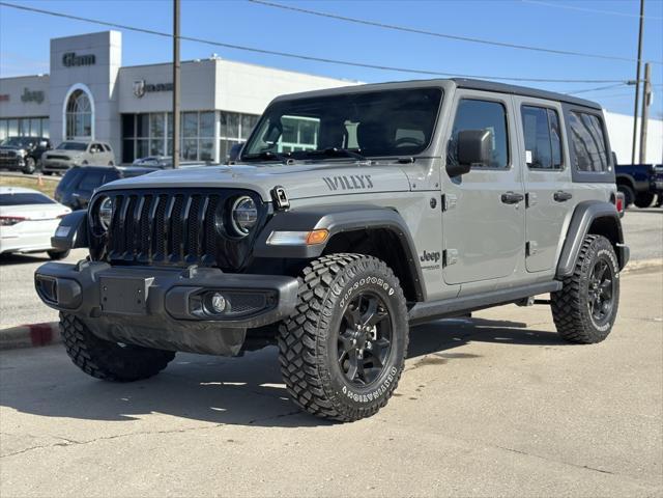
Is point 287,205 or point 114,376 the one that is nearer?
point 287,205

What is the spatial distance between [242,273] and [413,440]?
132 cm

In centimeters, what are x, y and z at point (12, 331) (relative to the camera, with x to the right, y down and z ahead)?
(-282, 73, 743)

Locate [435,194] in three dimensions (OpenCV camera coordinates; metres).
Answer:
(0.69, -0.36, 5.53)

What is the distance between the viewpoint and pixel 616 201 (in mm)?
7922

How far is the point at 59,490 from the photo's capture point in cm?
387

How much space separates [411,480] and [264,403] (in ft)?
5.45

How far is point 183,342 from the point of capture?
15.8 ft

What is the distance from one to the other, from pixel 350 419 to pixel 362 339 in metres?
0.47

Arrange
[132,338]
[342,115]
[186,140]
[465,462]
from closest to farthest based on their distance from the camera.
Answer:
[465,462] < [132,338] < [342,115] < [186,140]

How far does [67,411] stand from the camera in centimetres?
525

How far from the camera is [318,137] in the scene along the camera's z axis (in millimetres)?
6156

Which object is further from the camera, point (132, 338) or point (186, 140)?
point (186, 140)

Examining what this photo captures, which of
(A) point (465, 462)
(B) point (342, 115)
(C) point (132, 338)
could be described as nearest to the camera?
(A) point (465, 462)

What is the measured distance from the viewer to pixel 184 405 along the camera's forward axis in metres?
5.39

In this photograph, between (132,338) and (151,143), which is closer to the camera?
(132,338)

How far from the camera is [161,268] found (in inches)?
192

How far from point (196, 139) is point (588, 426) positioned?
4545cm

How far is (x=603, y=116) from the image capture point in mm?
8117

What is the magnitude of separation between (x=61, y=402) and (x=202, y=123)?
144 ft

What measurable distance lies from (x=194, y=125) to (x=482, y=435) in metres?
45.8

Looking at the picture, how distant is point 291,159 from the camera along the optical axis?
19.6 ft

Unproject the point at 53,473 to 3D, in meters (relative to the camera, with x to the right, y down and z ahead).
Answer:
(-1.36, 1.09, 4.09)
